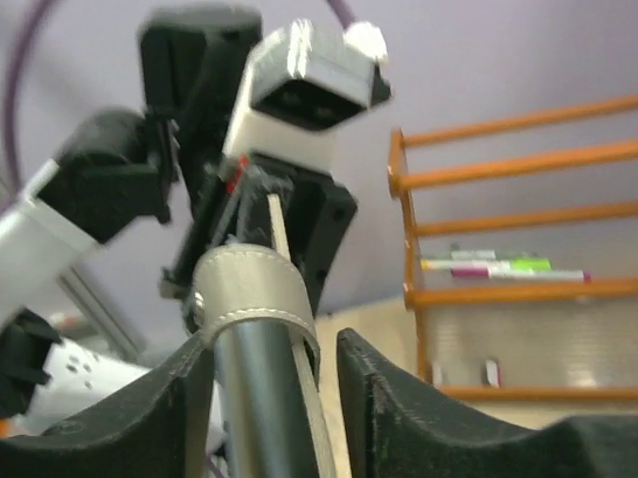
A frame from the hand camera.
Question for the scene: gripper goes 30 cm ahead in its facing direction — is the rack near [422, 298] still beyond it?

No

Lateral shift needed to align the end effector with the rack near [422, 298]? Answer in centimetres. Roughly is fine. Digits only. Count right as positive.

+17

